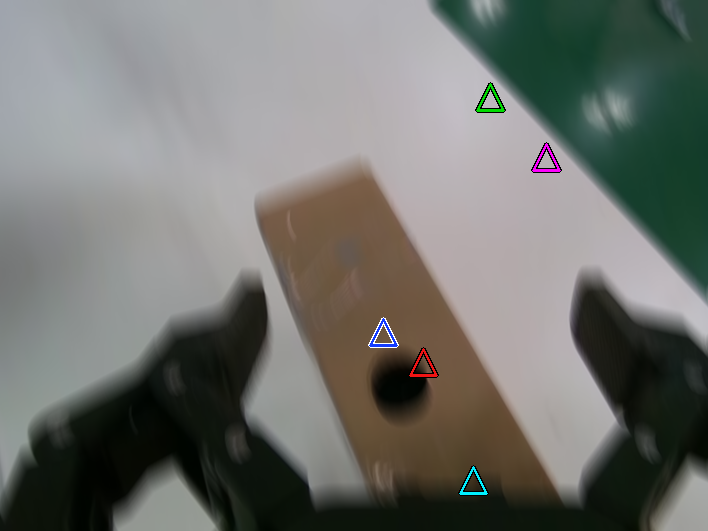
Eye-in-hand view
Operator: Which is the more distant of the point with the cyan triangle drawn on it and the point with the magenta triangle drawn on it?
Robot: the point with the magenta triangle drawn on it
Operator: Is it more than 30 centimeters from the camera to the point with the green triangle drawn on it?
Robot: yes
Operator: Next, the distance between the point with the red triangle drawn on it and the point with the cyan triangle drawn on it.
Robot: 4.0 centimeters
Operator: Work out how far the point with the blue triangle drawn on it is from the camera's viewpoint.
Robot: 16.8 centimeters
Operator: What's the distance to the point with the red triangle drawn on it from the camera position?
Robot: 16.2 centimeters
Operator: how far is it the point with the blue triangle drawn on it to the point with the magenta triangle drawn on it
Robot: 40.9 centimeters
